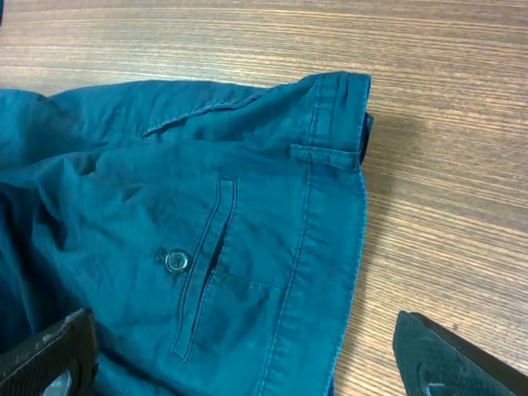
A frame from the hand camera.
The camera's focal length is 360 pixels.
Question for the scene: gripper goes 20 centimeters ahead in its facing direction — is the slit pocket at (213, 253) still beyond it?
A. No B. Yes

A

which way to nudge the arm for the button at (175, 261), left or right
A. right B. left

B

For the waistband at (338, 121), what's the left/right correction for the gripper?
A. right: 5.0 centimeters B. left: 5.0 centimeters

A

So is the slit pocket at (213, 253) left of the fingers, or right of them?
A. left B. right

A

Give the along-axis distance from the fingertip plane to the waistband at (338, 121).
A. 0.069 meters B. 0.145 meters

B

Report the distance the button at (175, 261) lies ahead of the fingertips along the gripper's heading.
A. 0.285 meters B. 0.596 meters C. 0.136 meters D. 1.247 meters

C

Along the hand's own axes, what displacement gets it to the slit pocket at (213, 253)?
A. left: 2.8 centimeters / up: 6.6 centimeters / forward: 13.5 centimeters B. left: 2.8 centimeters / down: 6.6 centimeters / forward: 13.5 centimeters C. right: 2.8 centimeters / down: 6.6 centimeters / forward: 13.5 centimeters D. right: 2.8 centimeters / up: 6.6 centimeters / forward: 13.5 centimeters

B

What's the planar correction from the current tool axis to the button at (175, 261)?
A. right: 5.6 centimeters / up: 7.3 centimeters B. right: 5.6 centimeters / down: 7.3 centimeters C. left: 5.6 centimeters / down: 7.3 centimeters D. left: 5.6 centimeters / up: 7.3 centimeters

C

